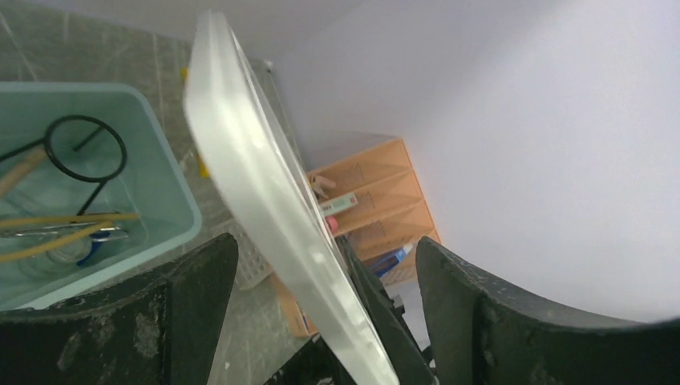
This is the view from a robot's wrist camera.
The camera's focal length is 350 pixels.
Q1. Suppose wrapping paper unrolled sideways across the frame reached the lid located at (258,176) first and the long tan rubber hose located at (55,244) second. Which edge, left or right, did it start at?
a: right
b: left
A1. a

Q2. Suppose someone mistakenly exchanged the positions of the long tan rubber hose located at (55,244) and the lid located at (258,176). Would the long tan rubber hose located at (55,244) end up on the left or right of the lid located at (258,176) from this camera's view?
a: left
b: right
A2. b

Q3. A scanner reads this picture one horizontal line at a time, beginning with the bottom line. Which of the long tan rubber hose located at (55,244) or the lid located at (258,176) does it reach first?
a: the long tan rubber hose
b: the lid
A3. a

